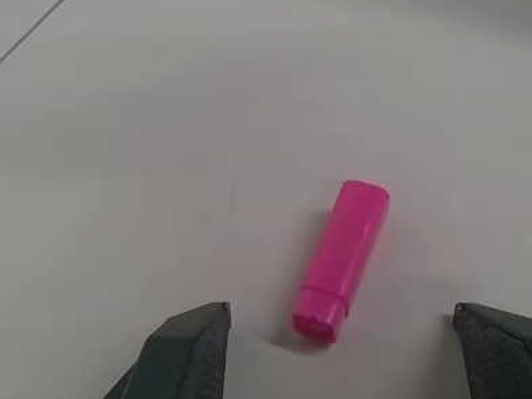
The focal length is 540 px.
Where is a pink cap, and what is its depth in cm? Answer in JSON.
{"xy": [340, 258], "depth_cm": 9.8}
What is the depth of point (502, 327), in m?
0.083
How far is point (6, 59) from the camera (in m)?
0.156
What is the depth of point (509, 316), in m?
0.093
